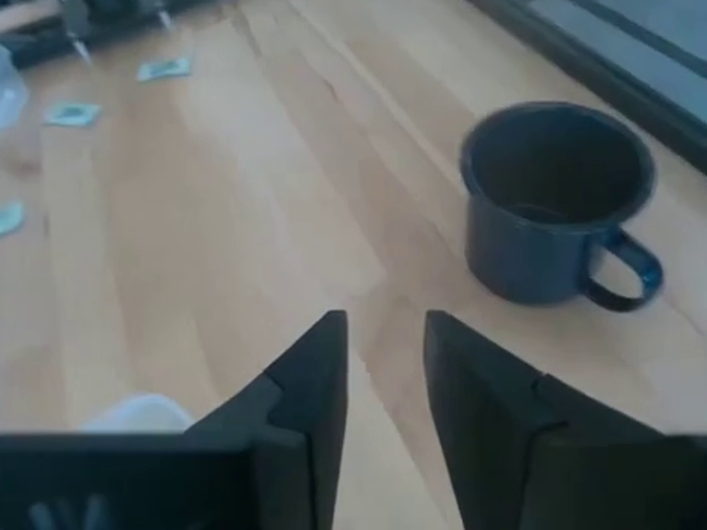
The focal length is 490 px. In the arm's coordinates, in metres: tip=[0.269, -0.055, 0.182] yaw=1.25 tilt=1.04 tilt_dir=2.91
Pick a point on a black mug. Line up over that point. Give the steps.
Black mug: at (561, 198)
Going straight down, the gripper lands at: (421, 519)
Offset right in the image ~ 0.115 m
Offset up in the image ~ 0.190 m
Image right, in the arm's axes = (cos(yaw), sin(yaw)) = (cos(1.25), sin(1.25)) = (0.315, 0.949)
Image up, in the arm's axes = (-sin(yaw), cos(yaw)) = (-0.949, 0.315)
Move = offset right * image right + offset up * image up = 0.115 * (0.315, 0.949) + 0.190 * (-0.949, 0.315) = (-0.144, 0.169) m
Goal = tip + move = (0.269, -0.055) + (-0.144, 0.169) = (0.125, 0.114) m
Distance to move = sqrt((-0.144)**2 + 0.169**2) = 0.222 m
Lined up already (within 0.02 m)? 0.222 >= 0.02, so no
